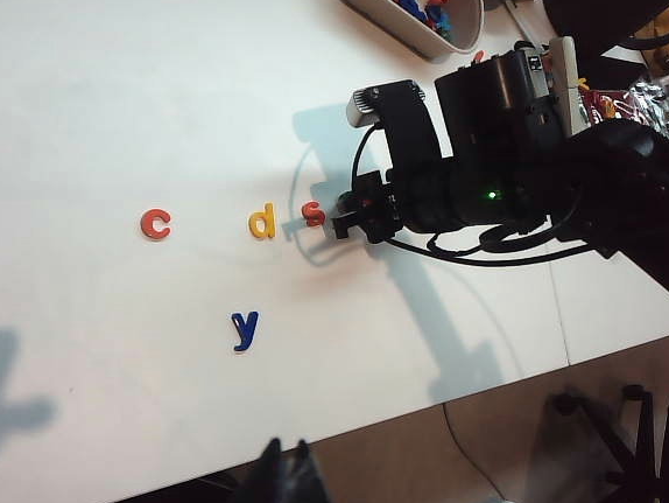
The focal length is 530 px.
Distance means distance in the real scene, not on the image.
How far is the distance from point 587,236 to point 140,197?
329 mm

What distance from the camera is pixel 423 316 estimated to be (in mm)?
565

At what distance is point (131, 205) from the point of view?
42.4 cm

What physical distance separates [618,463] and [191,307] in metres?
1.84

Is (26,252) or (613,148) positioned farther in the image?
(26,252)

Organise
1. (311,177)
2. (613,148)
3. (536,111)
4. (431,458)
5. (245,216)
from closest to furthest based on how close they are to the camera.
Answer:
(613,148) < (536,111) < (245,216) < (311,177) < (431,458)

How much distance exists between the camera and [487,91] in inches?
13.26

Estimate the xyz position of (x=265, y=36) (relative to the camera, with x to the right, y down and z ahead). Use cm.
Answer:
(-6.8, -21.0, 51.9)

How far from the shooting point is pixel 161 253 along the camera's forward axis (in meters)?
0.43

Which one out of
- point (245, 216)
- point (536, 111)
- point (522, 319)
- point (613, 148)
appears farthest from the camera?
point (522, 319)

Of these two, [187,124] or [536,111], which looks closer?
[536,111]

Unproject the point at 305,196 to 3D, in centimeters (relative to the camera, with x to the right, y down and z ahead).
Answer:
(-2.8, -5.3, 51.2)

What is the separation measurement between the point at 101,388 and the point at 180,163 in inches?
7.41

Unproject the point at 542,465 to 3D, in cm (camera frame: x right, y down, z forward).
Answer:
(68.8, 70.6, 175.9)

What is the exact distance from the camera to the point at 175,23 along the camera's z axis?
1.545 ft

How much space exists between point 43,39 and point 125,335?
0.24 m

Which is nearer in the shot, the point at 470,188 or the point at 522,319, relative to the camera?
the point at 470,188

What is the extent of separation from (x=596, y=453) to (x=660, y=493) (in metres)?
0.47

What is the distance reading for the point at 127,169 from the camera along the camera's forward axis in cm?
42.8

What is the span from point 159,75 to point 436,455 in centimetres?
138.0

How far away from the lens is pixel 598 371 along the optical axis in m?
2.00

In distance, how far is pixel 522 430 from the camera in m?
1.74

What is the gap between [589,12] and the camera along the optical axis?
0.76 meters
